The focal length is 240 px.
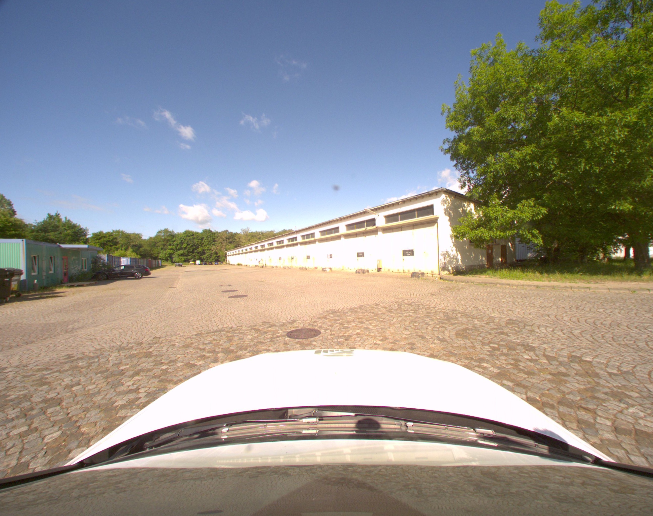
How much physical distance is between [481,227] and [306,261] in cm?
2558

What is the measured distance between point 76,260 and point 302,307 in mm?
25280

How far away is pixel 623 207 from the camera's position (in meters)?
8.67

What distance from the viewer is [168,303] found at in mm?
9401

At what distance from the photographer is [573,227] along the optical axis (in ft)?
39.7

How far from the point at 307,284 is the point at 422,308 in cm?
871

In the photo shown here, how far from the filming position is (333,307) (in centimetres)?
756

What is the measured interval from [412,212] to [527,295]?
10974 millimetres

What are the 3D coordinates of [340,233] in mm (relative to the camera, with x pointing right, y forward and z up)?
(1046, 26252, 2460)

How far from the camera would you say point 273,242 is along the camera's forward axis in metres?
47.5

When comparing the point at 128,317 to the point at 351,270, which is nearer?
the point at 128,317

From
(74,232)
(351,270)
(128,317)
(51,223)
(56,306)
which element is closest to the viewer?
(128,317)

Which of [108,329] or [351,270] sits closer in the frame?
[108,329]

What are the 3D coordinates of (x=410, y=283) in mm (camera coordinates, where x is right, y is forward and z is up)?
(4269, 13219, -1423)

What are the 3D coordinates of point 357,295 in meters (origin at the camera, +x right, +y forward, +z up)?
(1.09, 9.97, -1.56)

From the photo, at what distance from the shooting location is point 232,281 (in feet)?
61.8

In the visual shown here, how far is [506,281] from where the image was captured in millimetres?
11960

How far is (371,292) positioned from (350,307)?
321cm

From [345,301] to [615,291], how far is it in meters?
10.3

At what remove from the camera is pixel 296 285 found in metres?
14.6

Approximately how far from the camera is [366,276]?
57.4 ft

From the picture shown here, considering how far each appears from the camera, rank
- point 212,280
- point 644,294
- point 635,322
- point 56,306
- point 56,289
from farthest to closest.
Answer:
1. point 212,280
2. point 56,289
3. point 56,306
4. point 644,294
5. point 635,322

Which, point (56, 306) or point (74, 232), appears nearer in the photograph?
point (56, 306)
